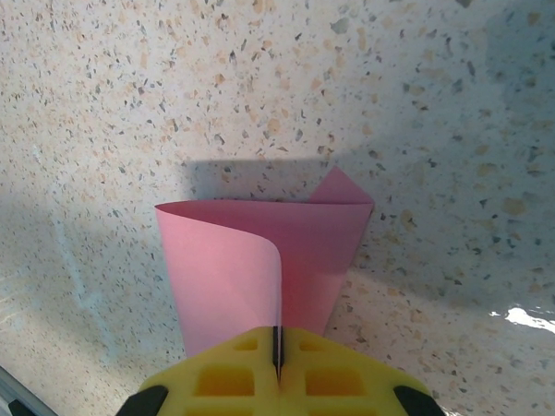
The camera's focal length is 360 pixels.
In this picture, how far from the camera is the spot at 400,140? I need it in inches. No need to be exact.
approximately 4 in
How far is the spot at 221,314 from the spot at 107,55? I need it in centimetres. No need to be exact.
approximately 11 cm
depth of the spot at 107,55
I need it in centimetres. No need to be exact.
approximately 14 cm
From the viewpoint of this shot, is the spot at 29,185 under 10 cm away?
no
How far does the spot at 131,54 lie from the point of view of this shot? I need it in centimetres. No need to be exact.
approximately 13 cm
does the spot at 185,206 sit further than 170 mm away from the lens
no
